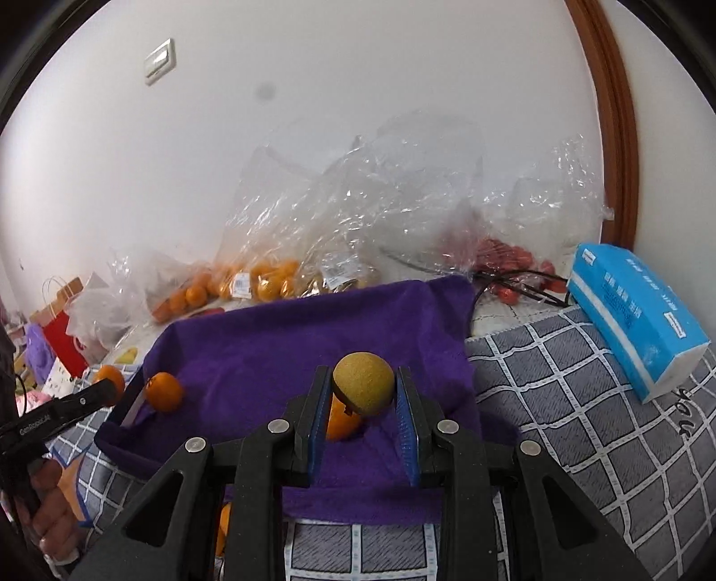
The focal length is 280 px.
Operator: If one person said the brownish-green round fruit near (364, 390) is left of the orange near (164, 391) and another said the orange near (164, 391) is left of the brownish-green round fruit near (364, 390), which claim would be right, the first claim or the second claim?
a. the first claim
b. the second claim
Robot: b. the second claim
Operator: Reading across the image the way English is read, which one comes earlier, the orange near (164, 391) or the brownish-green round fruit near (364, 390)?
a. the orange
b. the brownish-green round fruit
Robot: a. the orange
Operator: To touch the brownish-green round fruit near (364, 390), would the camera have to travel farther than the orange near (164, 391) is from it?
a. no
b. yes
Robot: a. no
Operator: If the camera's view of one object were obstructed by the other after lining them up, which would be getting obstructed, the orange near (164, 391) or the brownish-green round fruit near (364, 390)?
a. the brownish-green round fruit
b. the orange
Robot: b. the orange
